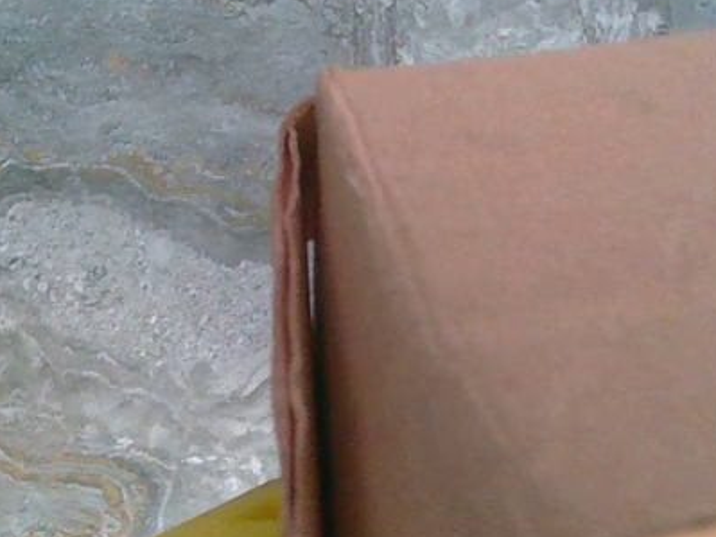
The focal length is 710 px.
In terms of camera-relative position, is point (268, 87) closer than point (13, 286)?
No

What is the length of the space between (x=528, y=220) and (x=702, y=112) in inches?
1.15

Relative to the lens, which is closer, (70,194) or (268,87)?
(70,194)

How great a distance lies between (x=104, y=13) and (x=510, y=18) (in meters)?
0.258

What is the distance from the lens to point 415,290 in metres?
0.063

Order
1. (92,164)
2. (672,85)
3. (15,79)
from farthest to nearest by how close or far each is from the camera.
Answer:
(92,164)
(15,79)
(672,85)

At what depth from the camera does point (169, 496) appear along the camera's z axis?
0.932 feet

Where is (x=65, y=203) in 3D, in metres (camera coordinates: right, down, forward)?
(-0.107, -0.024, 0.251)

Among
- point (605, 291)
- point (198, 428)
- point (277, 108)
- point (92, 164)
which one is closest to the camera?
point (605, 291)

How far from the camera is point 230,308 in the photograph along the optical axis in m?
0.300

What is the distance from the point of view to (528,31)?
1.440 feet

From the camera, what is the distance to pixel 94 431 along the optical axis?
0.857ft

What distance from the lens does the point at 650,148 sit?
3.03 inches

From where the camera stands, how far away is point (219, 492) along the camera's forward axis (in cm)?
30.1

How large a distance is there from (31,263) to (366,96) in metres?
0.200

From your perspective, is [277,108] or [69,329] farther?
[277,108]

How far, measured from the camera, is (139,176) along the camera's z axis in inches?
10.62

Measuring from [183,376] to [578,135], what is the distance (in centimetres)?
23.7

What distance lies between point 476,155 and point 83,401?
0.225 metres

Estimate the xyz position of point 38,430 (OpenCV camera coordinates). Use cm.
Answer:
(-11.5, 5.8, 24.8)

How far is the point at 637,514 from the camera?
0.161 ft

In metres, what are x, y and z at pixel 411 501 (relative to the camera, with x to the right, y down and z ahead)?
(0.004, 0.019, 0.058)
